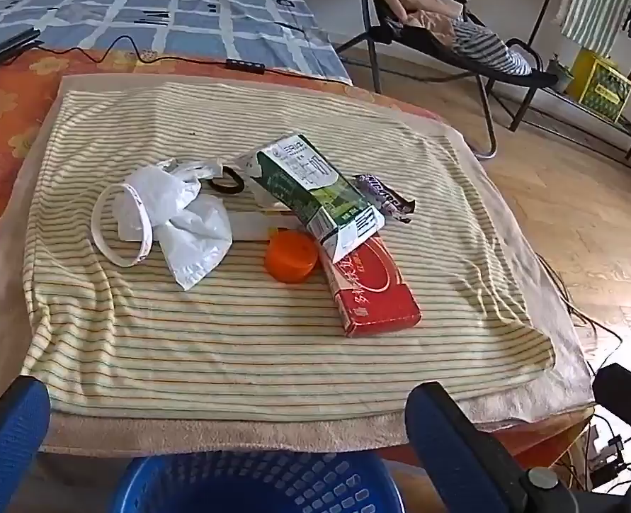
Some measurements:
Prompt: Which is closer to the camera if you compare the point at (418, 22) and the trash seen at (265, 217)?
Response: trash seen at (265, 217)

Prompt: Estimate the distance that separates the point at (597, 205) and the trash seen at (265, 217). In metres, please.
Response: 1.782

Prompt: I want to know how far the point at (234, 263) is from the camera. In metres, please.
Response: 0.386

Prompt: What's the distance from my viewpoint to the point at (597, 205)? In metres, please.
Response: 1.624

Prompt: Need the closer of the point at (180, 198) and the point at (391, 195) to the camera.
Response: point at (180, 198)

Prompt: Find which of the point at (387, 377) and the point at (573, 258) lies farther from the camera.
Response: point at (573, 258)

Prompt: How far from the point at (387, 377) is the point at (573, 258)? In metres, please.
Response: 1.187

